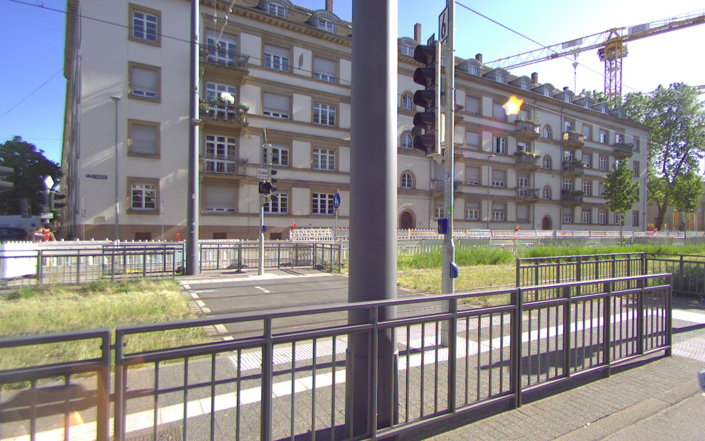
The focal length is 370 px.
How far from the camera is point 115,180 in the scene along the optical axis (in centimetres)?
2092

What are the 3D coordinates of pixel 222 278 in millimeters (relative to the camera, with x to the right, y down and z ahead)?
(-3714, 1593, 10615)

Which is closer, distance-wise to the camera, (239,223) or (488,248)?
(488,248)

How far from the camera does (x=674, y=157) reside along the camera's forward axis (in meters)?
53.3

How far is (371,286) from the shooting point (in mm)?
9547

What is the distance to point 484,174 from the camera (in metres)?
35.4

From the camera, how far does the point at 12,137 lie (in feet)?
151

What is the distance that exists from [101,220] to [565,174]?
143 ft

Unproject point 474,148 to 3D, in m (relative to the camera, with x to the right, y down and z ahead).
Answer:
(11.45, -6.46, 34.69)

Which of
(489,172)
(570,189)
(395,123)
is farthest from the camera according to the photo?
(570,189)

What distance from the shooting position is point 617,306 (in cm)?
703

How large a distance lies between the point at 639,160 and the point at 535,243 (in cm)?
4501

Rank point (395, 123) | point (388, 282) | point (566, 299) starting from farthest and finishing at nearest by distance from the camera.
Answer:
point (388, 282)
point (566, 299)
point (395, 123)

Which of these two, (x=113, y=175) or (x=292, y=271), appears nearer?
(x=292, y=271)

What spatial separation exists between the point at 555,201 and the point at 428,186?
1833cm

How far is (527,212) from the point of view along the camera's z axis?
38477 mm

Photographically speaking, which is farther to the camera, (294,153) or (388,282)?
(294,153)

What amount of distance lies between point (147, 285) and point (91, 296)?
1610 mm

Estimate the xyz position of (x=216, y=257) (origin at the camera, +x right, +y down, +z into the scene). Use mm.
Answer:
(-5349, 1385, 14665)

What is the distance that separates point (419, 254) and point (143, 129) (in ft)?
57.3

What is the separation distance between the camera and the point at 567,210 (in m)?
42.3

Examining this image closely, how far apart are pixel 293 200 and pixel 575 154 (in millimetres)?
34790

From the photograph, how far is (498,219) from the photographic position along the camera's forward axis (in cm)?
3623
